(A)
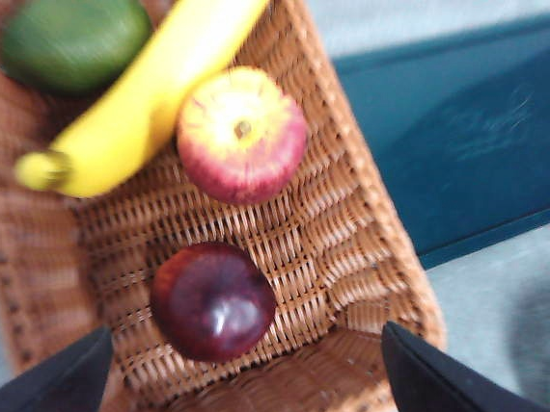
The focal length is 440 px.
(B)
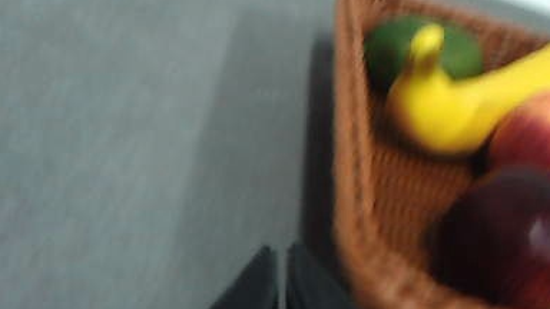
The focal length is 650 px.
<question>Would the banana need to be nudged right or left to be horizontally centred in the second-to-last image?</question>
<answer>right</answer>
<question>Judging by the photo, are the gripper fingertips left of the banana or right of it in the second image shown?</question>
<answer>left</answer>
